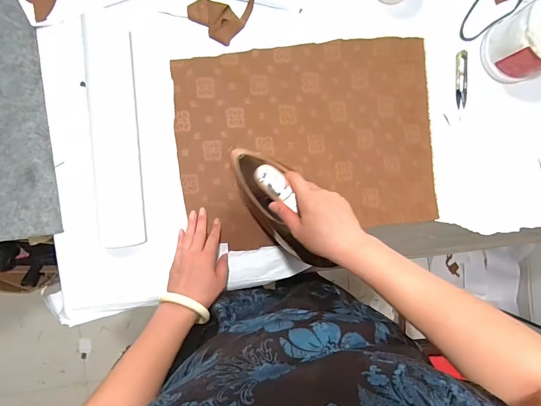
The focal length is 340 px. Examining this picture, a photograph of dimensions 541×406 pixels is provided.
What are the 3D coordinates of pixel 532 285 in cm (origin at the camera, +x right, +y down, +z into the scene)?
(121.8, 38.1, 153.2)

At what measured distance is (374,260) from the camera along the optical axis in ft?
1.302

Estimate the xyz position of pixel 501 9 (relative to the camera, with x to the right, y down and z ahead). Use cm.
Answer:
(45.8, -38.4, 66.0)

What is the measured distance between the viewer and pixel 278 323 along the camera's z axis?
1.143 feet

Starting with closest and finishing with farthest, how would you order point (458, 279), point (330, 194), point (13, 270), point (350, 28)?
point (330, 194)
point (350, 28)
point (13, 270)
point (458, 279)

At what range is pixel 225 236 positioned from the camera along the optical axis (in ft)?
2.045

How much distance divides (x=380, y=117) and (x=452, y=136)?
0.502 ft

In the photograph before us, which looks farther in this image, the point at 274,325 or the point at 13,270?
the point at 13,270

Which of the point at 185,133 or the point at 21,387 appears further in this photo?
the point at 21,387

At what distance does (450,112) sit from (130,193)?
2.030 feet

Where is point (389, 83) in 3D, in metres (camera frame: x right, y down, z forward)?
(0.230, -0.230, 0.645)

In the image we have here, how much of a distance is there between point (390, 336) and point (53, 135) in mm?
599

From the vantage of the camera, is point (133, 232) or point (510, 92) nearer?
point (133, 232)

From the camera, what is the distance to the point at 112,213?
22.13 inches

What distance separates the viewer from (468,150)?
67.2cm

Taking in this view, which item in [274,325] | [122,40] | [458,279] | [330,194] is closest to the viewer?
[274,325]

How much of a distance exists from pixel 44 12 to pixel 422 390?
2.385ft

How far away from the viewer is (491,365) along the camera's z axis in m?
0.314

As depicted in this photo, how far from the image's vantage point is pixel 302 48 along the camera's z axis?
0.611 meters

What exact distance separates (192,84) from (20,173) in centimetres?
32.3

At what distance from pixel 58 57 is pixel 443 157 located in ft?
2.325

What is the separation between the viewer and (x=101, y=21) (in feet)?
1.800

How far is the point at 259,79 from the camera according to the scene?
0.613 metres
